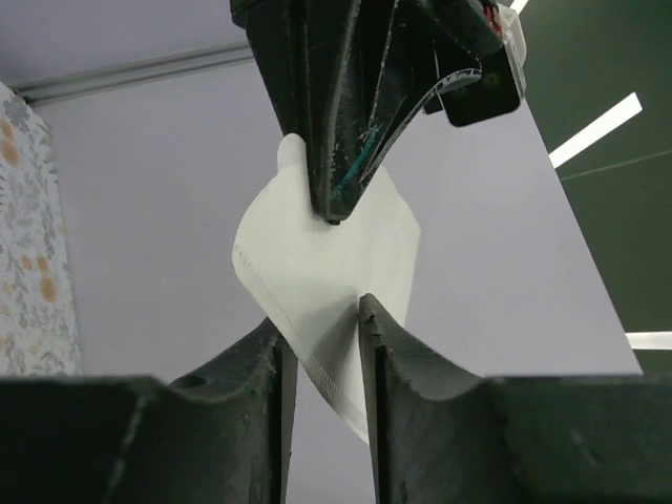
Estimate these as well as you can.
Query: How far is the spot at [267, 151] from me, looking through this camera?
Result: ~78.5 cm
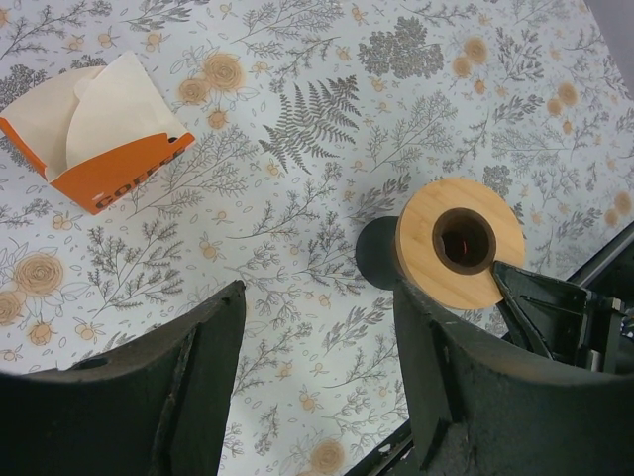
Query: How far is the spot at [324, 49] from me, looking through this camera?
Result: ~48.1 cm
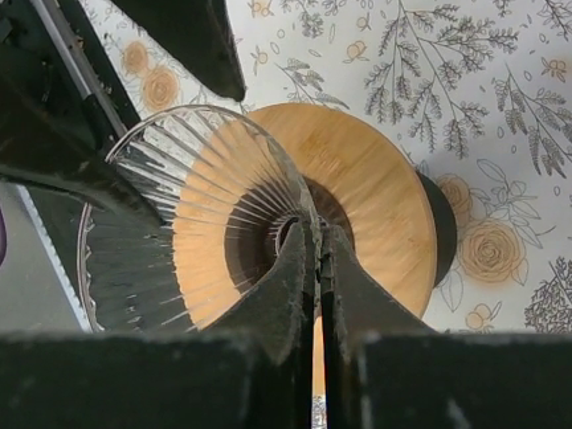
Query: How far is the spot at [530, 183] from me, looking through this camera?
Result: ~29.8 cm
